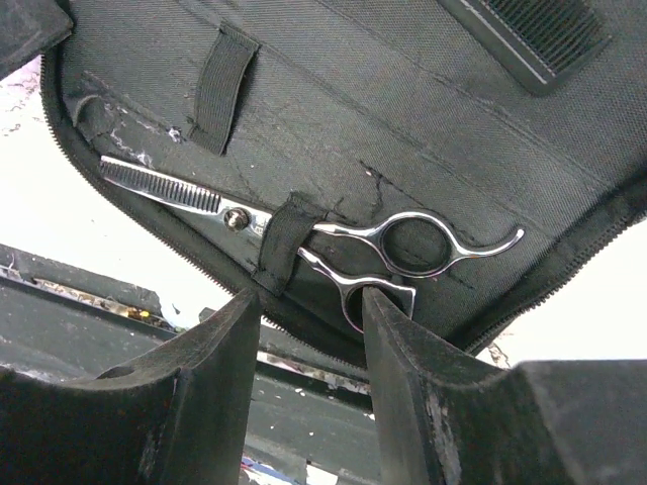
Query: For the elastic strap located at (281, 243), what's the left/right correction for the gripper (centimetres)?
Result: left by 1 cm
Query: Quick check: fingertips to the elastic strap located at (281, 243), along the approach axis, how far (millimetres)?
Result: 18 mm
